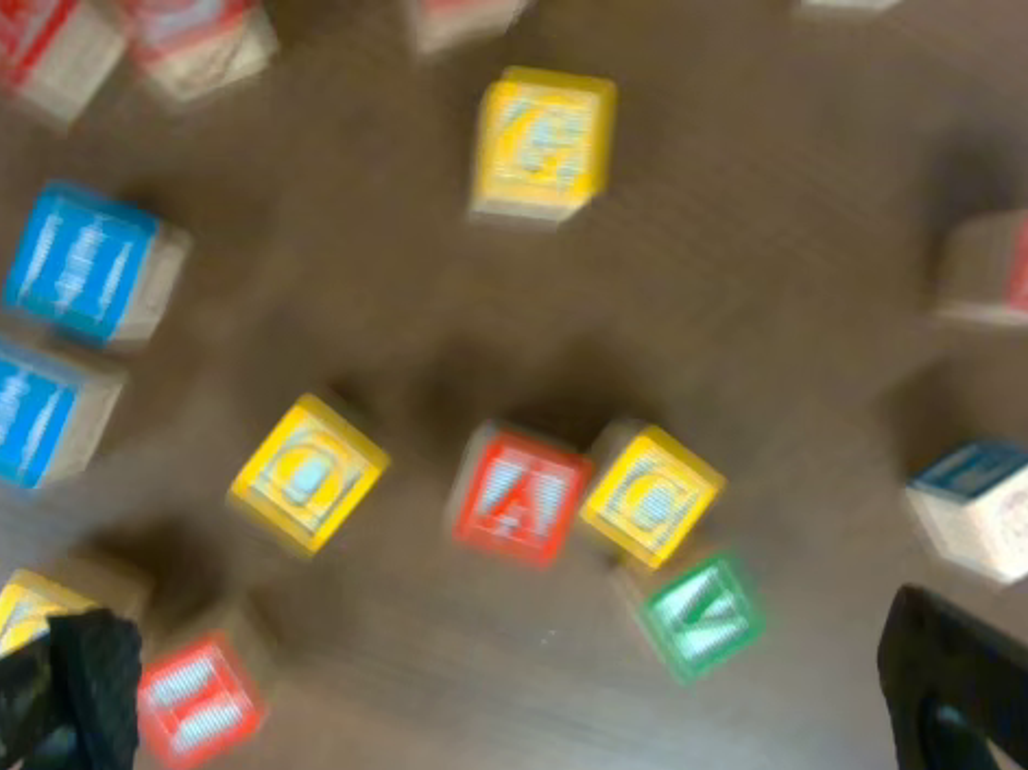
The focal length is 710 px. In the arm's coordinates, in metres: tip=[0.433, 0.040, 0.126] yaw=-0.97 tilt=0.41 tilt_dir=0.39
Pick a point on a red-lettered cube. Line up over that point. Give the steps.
Red-lettered cube: pixel (522, 478)
Going straight down, the gripper lands at: (446, 475)
Offset right in the image ≈ 0.021 m
Offset up in the image ≈ 0.004 m
Image right, in the arm's axes = (cos(yaw), sin(yaw)) = (cos(-0.97), sin(-0.97)) = (0.565, -0.825)
Image up, in the arm's axes = (-sin(yaw), cos(yaw)) = (0.825, 0.565)
Move = offset right × image right + offset up × image up = 0.021 × (0.565, -0.825) + 0.004 × (0.825, 0.565) = (0.015, -0.015) m
New position = tip + move = (0.433, 0.040) + (0.015, -0.015) = (0.448, 0.025) m
Length of the move = √(0.015² + (-0.015)²) = 0.021 m
Lined up already (within 0.02 m)? 0.021 ≥ 0.02, so no
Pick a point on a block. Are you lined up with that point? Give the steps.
Block: pixel (994, 498)
Going straight down, the gripper lands at: (446, 475)
Offset right in the image ≈ 0.166 m
Offset up in the image ≈ -0.002 m
Image right, in the arm's axes = (cos(yaw), sin(yaw)) = (cos(-0.97), sin(-0.97)) = (0.565, -0.825)
Image up, in the arm's axes = (-sin(yaw), cos(yaw)) = (0.825, 0.565)
Move = offset right × image right + offset up × image up = 0.166 × (0.565, -0.825) + (-0.002) × (0.825, 0.565) = (0.092, -0.138) m
New position = tip + move = (0.433, 0.040) + (0.092, -0.138) = (0.525, -0.098) m
Length of the move = √(0.092² + (-0.138)²) = 0.166 m
Lined up (within 0.02 m)? 0.166 ≥ 0.02, so no
